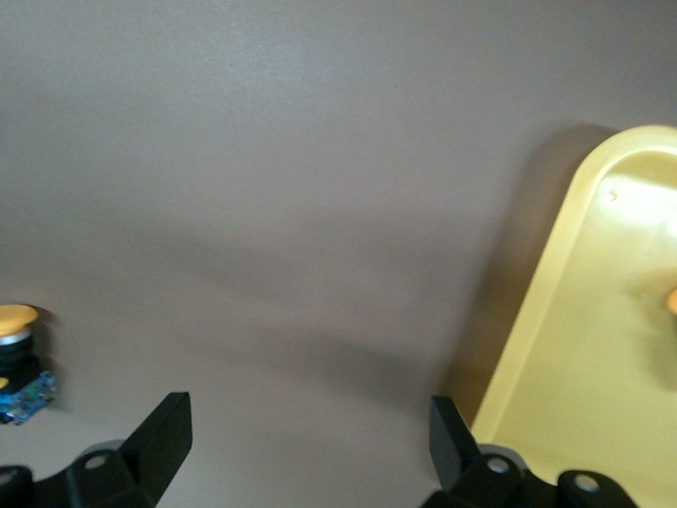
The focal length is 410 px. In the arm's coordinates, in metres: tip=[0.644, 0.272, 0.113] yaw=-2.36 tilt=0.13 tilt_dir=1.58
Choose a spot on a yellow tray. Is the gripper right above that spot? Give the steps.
Yellow tray: pixel (592, 349)
Spot straight below the gripper: (339, 307)
Error right in the picture ≈ 0.168 m
Error up in the picture ≈ -0.025 m
Picture right, in the arm's axes = (cos(yaw), sin(yaw)) = (cos(-2.36), sin(-2.36)) = (-0.710, -0.704)
Picture up, in the arm's axes = (-sin(yaw), cos(yaw)) = (0.704, -0.710)
Move = error right × picture right + error up × picture up = 0.168 × (-0.710, -0.704) + (-0.025) × (0.704, -0.710) = (-0.137, -0.101) m
New position = tip + move = (0.644, 0.272) + (-0.137, -0.101) = (0.507, 0.171) m
Length of the move = √((-0.137)² + (-0.101)²) = 0.170 m
Lined up (within 0.02 m)? 0.170 ≥ 0.02, so no
